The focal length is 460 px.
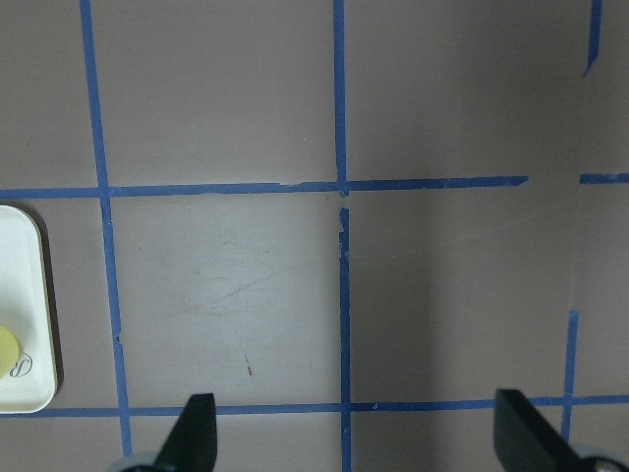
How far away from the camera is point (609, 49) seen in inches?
17.27

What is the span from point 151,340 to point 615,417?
0.514 m

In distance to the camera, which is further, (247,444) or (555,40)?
(247,444)

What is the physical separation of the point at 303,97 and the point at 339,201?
0.107 metres

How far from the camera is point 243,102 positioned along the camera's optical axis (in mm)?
447

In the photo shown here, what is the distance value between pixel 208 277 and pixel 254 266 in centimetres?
4.9

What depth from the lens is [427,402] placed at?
0.498 m

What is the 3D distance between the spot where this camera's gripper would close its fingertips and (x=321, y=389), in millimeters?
352

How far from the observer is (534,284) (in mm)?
476

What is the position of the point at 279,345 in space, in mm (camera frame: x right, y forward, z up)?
(-40, 487, -115)

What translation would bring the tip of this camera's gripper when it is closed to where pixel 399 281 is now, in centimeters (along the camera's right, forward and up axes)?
(7.3, 31.6, 1.2)

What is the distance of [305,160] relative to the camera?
17.95 inches

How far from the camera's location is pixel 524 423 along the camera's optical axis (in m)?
0.124

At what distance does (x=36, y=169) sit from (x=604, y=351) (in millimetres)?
622

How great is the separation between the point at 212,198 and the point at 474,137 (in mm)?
268

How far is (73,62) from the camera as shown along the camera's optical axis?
44.1cm

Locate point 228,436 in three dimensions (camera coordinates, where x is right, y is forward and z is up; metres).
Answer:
(-0.098, 0.504, -0.219)

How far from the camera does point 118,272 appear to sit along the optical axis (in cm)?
47.4

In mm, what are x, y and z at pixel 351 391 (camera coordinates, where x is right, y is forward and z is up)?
(37, 496, -168)

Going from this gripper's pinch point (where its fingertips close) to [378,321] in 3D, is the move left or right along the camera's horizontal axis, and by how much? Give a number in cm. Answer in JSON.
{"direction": "right", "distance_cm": 5.3}

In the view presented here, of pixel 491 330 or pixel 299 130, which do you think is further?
pixel 491 330

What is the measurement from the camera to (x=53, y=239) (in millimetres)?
469

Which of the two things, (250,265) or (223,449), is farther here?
(223,449)

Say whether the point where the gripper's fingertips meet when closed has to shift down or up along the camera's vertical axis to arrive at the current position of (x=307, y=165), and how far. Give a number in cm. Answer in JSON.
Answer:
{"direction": "up", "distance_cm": 13.0}

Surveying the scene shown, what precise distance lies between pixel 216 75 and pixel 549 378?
47.0cm
